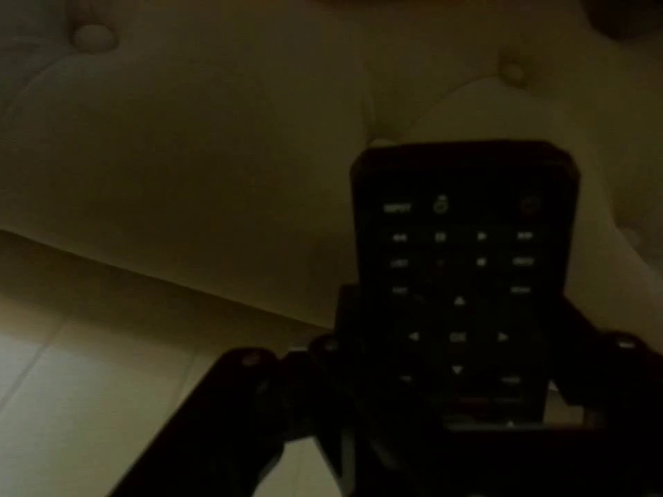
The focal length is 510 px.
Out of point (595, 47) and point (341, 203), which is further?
point (595, 47)

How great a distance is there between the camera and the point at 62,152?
0.228 m

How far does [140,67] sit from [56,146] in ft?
0.186

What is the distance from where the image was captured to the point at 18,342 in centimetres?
30.3

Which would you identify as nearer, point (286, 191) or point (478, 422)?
point (478, 422)

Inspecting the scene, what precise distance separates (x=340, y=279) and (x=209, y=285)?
0.211 ft

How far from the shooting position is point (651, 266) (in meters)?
0.294

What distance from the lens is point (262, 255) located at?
0.245 m

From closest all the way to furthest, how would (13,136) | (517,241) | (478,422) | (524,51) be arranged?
(517,241)
(478,422)
(13,136)
(524,51)

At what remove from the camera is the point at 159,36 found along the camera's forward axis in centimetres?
26.2

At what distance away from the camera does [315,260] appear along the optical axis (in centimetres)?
24.6

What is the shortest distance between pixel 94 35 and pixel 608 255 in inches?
11.39

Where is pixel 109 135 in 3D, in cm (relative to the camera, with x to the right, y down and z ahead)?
(-10.0, -5.1, 23.4)

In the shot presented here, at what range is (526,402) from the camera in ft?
0.504

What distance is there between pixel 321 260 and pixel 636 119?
9.75 inches

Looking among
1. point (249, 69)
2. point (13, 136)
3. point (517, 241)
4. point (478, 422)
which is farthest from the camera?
point (249, 69)

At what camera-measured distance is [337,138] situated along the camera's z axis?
0.869 ft

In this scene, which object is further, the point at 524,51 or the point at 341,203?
the point at 524,51

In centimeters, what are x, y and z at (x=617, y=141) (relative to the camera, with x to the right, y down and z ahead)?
(18.7, -7.0, 32.3)

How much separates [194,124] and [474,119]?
0.562 feet

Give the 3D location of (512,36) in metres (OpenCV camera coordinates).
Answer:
(0.128, -0.150, 0.353)

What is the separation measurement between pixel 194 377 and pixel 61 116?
0.537ft

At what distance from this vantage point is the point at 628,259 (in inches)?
10.67
